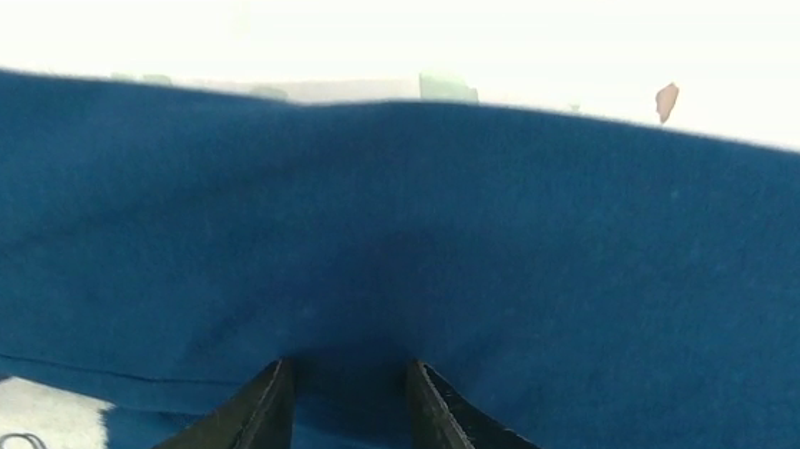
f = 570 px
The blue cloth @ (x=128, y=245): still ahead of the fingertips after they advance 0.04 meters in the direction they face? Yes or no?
no
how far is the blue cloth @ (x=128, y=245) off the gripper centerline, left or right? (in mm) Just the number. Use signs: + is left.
+54
